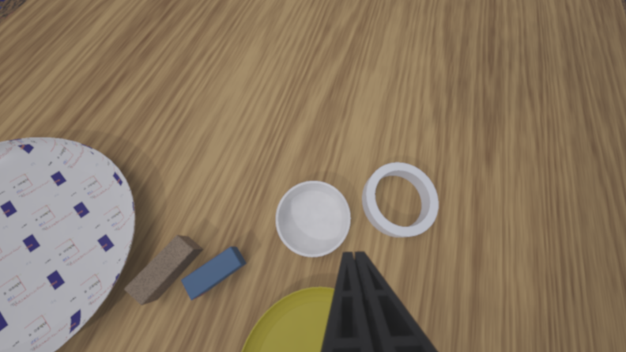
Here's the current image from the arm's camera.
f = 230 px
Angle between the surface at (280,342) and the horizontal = 0°
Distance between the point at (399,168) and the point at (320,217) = 0.126 metres
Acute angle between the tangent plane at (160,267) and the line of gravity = 90°
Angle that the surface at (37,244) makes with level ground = 0°
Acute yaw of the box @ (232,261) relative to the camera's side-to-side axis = 35°
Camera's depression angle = 73°
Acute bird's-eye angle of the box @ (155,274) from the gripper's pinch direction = 52°
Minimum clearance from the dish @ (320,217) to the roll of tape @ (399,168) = 0.025 metres
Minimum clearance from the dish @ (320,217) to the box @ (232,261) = 0.049 metres
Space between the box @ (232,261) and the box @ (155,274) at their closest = 0.012 metres
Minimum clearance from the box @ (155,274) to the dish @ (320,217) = 0.089 metres
